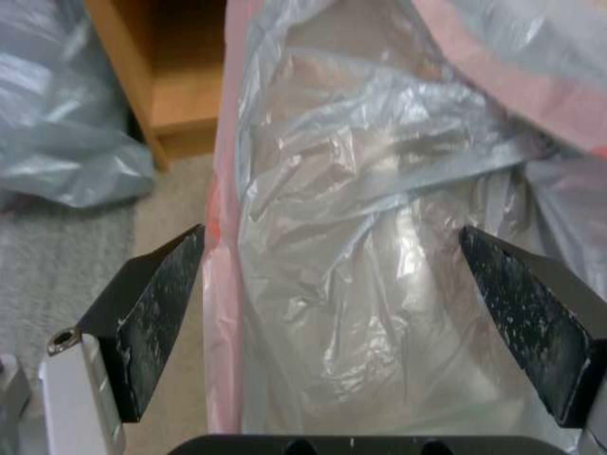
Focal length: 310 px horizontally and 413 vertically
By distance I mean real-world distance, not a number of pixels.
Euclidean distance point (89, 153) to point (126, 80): 87 mm
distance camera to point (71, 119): 366 mm
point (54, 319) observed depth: 388 mm
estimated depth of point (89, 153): 385 mm
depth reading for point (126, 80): 365 mm
